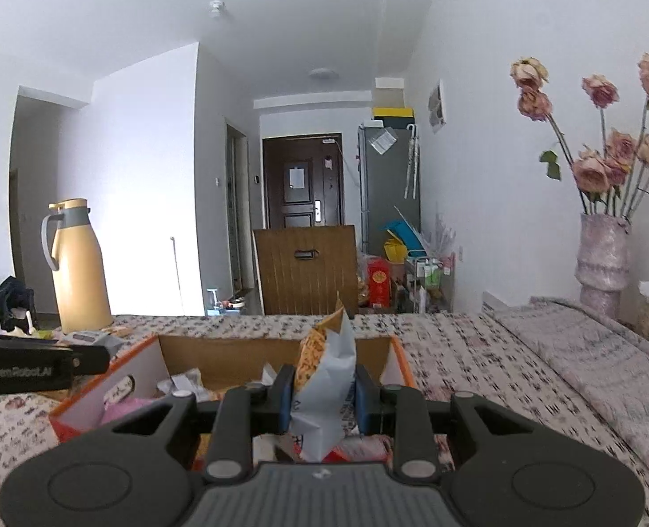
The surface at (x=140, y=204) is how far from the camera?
Depth: 266.7 centimeters.

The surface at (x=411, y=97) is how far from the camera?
Depth: 296.5 centimeters.

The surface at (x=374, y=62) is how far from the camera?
Depth: 314.7 centimeters.

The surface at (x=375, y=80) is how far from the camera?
Depth: 348.8 centimeters.

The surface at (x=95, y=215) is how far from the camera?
Depth: 270.2 centimeters.

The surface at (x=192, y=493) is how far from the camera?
Depth: 4.4 centimeters.

